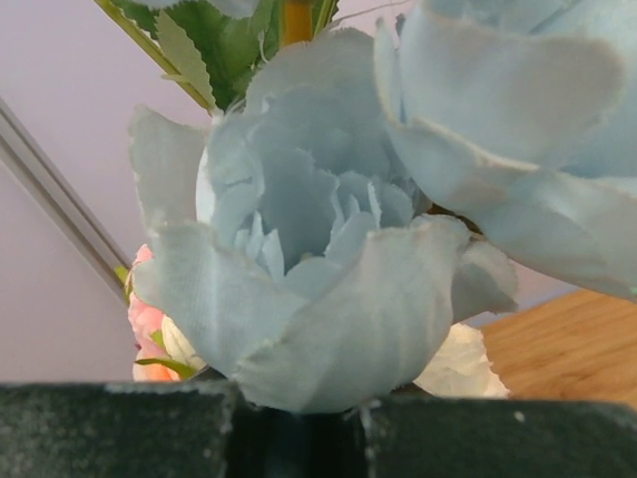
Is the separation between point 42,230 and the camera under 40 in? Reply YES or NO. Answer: YES
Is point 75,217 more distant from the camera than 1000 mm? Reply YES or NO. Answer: NO
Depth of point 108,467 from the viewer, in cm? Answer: 3.0 cm
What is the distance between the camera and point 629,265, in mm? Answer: 74 mm
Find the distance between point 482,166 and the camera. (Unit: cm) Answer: 7.2 cm
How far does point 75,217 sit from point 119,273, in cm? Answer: 9.5 cm
